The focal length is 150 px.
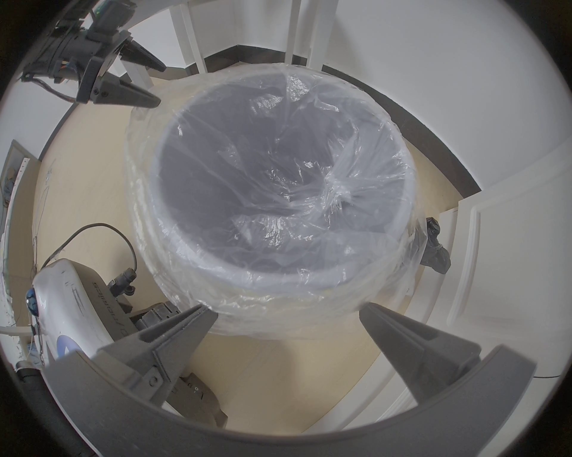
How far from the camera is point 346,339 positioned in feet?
0.93

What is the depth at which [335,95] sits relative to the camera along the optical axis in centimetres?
12.4

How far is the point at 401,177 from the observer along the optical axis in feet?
0.36

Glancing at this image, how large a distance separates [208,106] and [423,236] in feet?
1.16

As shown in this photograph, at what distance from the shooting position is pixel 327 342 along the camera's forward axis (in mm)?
279

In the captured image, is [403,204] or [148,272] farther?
[148,272]

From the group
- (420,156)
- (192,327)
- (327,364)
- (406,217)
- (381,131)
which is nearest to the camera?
(192,327)

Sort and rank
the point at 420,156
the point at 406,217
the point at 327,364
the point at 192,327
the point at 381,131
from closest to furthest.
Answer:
the point at 192,327, the point at 406,217, the point at 381,131, the point at 327,364, the point at 420,156

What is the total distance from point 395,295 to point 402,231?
329 mm

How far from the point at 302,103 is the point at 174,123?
130mm

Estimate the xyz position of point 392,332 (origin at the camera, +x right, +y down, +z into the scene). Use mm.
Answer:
(51, 50, 56)

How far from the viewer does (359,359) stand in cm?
27.1

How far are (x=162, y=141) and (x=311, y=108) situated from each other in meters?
0.15

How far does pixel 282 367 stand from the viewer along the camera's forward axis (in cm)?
25.6

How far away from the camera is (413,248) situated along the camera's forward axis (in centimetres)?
23.4

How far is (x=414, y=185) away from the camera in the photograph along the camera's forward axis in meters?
0.10

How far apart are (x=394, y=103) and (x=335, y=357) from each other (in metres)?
0.75

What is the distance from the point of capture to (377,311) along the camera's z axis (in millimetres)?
74

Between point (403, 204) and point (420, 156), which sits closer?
point (403, 204)

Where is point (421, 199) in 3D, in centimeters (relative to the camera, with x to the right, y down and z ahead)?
(41.6, -9.0, 37.4)

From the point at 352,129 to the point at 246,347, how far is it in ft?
1.32

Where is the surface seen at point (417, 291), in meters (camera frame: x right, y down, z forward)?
(0.345, 0.163, 0.309)

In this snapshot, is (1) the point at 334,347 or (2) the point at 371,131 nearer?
(2) the point at 371,131
